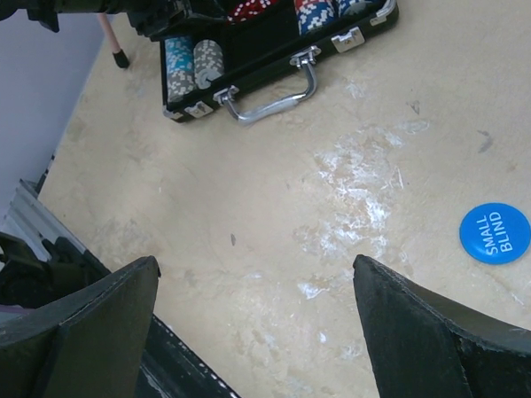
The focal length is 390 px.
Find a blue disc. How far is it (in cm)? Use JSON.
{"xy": [495, 228], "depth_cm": 30.9}
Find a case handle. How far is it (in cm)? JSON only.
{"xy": [302, 59], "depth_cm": 40.2}
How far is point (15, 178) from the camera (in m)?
0.726
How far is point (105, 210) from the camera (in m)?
0.591
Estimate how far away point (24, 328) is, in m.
0.079
